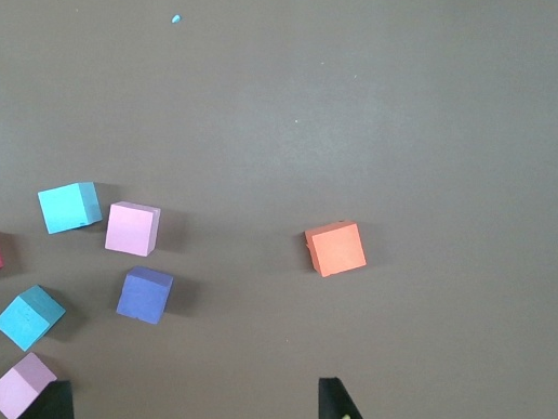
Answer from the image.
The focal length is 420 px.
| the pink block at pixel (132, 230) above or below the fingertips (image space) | Above. |
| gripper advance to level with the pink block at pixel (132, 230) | 41.0 centimeters. |
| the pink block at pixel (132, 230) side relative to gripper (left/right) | Left. |
